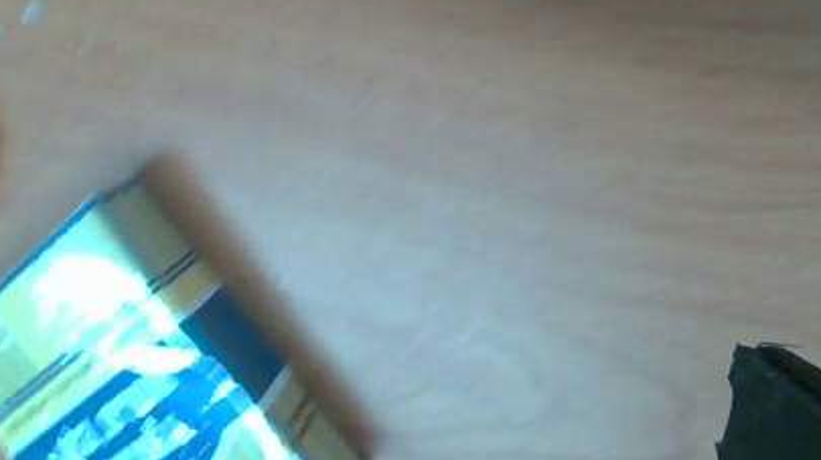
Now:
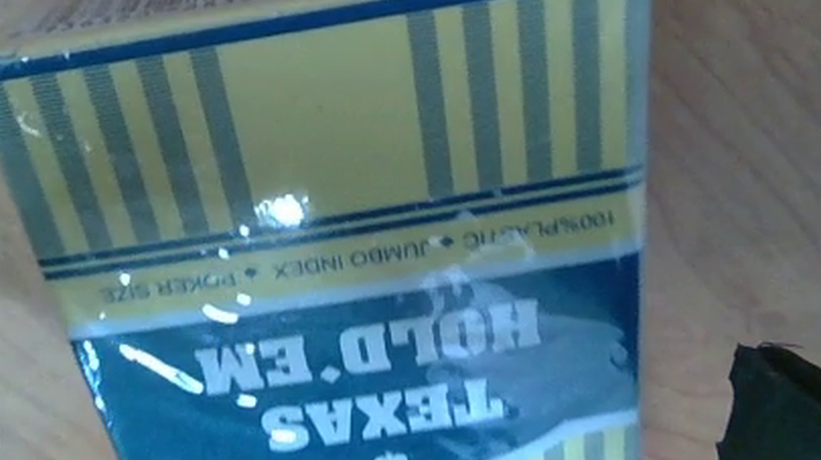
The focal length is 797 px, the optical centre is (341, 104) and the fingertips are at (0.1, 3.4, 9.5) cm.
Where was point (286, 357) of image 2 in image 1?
[87, 433]
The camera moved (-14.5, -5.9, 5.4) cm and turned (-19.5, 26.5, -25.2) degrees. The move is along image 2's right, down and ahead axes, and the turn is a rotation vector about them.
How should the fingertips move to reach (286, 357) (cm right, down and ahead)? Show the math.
Same point in image 1: (87, 433)
Lens distortion: small
Corrected for the turn = (87, 433) rotated by (19.5, -26.5, 25.2) degrees = (-490, -62)
Parallax in x = -490 − 286 = -776 px
Pixels from centre = -490 − 341 = -831 px
Depth = (focal length × move right − pixels from centre × move ahead) ÷ parallax = (797 × (-14.5) − (-831) × 5.4) ÷ (-776) = (-11556.5 − (-4487.4)) ÷ (-776) = -7069.1 ÷ (-776) = 9.1 cm
Right of the camera = (x − centre x) × depth ÷ focal length = (286 − 341) × 9.1 ÷ 797 = -0.6 cm
Down from the camera = (y − centre y) × depth ÷ focal length = (357 − 104) × 9.1 ÷ 797 = 2.9 cm
From the fingertips = (right, down, depth) − fingertips = (-0.6, 2.9, 9.1) − (0.1, 3.4, 9.5) = (-0.7, -0.5, -0.4) cm
If I closed now, would that point be between the fingertips? yes
